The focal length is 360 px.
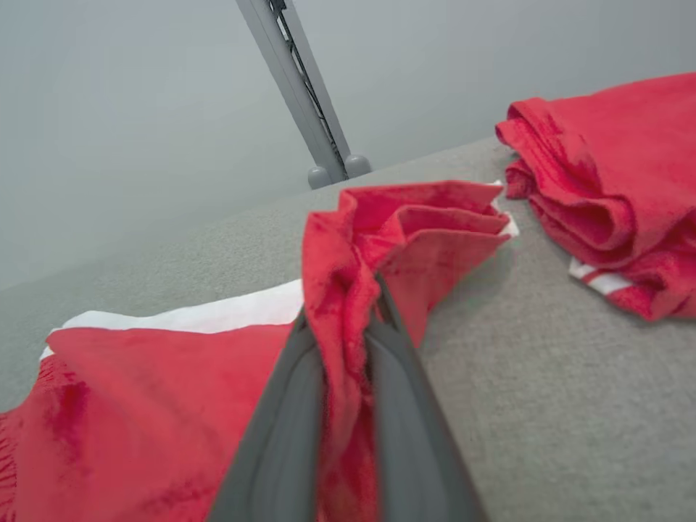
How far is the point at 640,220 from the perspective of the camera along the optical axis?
117 mm

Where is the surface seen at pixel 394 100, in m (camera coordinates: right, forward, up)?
(0.067, 0.511, 0.235)

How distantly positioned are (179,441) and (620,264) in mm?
189

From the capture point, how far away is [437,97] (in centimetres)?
50.5

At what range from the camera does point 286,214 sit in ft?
0.977

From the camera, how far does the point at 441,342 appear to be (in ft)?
0.525

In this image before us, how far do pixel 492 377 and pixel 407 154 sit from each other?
48.4 centimetres

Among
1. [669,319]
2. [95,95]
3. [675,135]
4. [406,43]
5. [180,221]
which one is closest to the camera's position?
[669,319]

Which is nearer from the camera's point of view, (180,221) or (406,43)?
(406,43)

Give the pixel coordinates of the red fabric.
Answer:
(344, 304)

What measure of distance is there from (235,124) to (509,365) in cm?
53.5

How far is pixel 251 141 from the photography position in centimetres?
56.5

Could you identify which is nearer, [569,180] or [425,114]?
[569,180]

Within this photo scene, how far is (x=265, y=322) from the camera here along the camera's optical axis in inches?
7.81

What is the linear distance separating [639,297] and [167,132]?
0.626m

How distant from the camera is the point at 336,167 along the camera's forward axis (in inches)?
23.71

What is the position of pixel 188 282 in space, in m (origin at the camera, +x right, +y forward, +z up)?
(-0.120, 0.268, -0.016)

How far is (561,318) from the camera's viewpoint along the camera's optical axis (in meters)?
0.149
